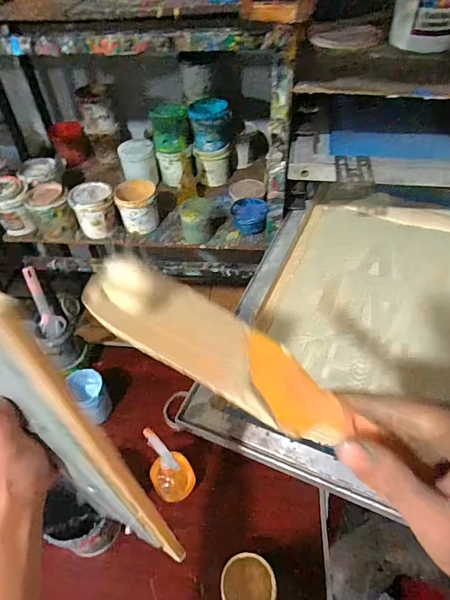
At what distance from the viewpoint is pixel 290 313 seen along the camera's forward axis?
2.111ft

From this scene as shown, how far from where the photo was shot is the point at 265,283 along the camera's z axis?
2.167 feet

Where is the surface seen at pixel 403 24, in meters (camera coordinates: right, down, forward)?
(0.293, -0.453, 0.659)

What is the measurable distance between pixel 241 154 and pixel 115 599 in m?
1.308

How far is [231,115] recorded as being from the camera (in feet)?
4.082

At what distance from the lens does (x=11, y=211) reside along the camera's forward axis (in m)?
1.203

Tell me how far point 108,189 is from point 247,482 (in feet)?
2.945

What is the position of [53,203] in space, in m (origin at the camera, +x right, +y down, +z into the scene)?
(-0.493, -0.277, 1.152)

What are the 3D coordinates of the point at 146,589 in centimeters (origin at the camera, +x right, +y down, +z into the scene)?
(-14.0, 51.7, 71.6)

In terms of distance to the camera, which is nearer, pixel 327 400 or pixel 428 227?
pixel 327 400

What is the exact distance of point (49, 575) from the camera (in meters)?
0.654

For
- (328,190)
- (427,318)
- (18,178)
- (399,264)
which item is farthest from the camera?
(18,178)

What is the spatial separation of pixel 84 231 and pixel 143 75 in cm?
53.6

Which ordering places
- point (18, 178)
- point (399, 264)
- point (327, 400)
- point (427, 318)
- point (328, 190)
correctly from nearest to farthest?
point (327, 400) → point (427, 318) → point (399, 264) → point (328, 190) → point (18, 178)

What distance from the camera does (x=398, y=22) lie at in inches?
26.05

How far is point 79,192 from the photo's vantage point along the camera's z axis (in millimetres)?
1182

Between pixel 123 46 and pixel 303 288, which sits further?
pixel 123 46

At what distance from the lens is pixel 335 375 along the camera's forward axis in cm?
56.8

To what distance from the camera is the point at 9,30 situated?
2.427ft

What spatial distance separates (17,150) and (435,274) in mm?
1407

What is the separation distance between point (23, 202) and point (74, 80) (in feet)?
1.793

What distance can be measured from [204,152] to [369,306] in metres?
0.892

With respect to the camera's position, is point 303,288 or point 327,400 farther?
point 303,288
